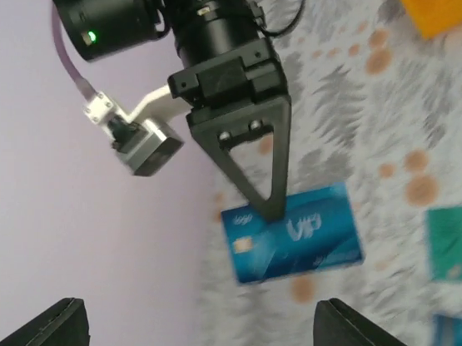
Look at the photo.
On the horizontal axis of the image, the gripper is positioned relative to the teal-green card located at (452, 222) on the left.
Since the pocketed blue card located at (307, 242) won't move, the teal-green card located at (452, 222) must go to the left in the image to meet it.
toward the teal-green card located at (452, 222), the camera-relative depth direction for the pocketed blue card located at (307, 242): farther
